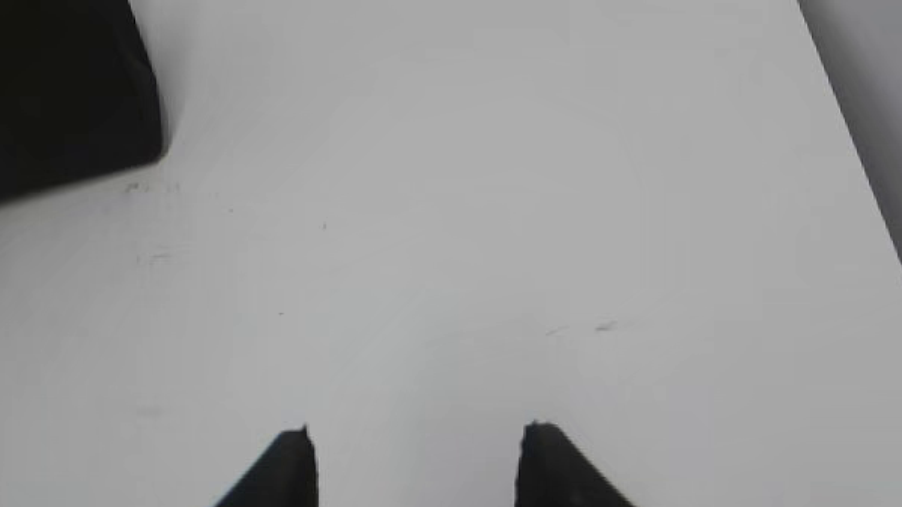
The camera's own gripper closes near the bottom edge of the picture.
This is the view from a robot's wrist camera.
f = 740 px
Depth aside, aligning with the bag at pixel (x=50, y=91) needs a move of 7.4 inches to the left and 1.1 inches up.
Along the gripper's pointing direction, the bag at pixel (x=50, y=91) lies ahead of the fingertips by 12.3 inches.
